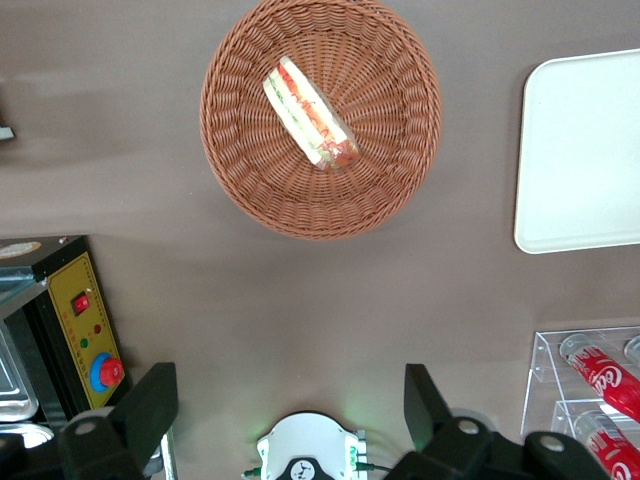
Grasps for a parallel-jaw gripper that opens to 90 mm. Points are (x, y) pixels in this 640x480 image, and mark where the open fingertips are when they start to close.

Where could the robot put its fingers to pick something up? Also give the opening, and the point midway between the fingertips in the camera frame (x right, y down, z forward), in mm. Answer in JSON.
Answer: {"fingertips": [[295, 153], [336, 103]], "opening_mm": 69, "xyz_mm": [-8, -128, 426]}

